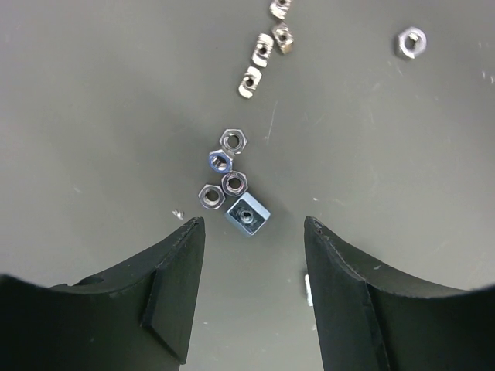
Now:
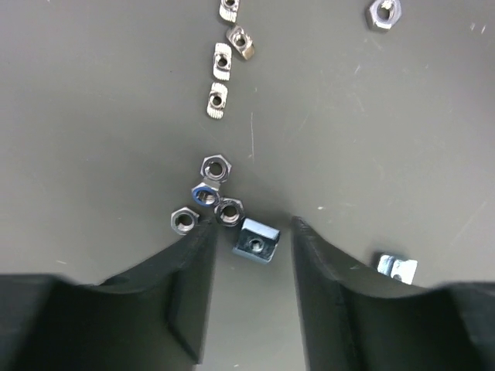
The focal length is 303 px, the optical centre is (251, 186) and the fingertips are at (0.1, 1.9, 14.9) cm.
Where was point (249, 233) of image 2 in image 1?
[244, 204]
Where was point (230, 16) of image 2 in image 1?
[279, 13]
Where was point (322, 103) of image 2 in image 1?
[339, 107]
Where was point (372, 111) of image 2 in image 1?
[380, 125]
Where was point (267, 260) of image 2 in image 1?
[251, 234]
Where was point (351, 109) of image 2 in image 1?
[363, 119]
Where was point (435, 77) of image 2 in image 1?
[442, 110]
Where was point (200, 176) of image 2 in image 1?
[219, 144]
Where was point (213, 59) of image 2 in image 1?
[255, 46]
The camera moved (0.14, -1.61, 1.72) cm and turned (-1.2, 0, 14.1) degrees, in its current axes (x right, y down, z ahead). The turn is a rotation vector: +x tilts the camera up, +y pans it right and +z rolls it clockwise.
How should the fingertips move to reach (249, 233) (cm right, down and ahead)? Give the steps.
Same point in image 1: (244, 204)
Lens distortion: small
Without the rotation = (244, 204) rotated by (1.2, 0, -14.1) degrees = (248, 199)
Shift in y = 199 − 233 = -34 px
Pixels from centre = 199 − 186 = 13 px
Depth = (focal length × move down − pixels from centre × move ahead) ÷ shift = (303 × (-1.61) − 13 × 1.72) ÷ (-34) = (-487.83 − 22.36) ÷ (-34) = -510.19 ÷ (-34) = 15.0 cm
Right of the camera = (x − centre x) × depth ÷ focal length = (249 − 251) × 15.0 ÷ 303 = -0.1 cm
Down from the camera = (y − centre y) × depth ÷ focal length = (233 − 186) × 15.0 ÷ 303 = 2.3 cm
From the fingertips = (right, down, depth) − fingertips = (-0.1, 2.3, 15.0) − (0.1, 1.9, 14.9) = (-0.2, 0.4, 0.1) cm
Would closing now pinch that exact spot? yes
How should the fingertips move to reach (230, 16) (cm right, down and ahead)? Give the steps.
Same point in image 1: (279, 13)
Lens distortion: small
Without the rotation = (279, 13) rotated by (1.2, 0, -14.1) degrees = (235, 3)
Shift in y = 3 − 16 = -13 px
Pixels from centre = 3 − 186 = -183 px
Depth = (focal length × move down − pixels from centre × move ahead) ÷ shift = (303 × (-1.61) − (-183) × 1.72) ÷ (-13) = (-487.83 − (-314.76)) ÷ (-13) = -173.07 ÷ (-13) = 13.3 cm
Right of the camera = (x − centre x) × depth ÷ focal length = (230 − 251) × 13.3 ÷ 303 = -0.9 cm
Down from the camera = (y − centre y) × depth ÷ focal length = (16 − 186) × 13.3 ÷ 303 = -7.5 cm
From the fingertips = (right, down, depth) − fingertips = (-0.9, -7.5, 13.3) − (0.1, 1.9, 14.9) = (-1.0, -9.4, -1.6) cm
Would closing now pinch that exact spot? no
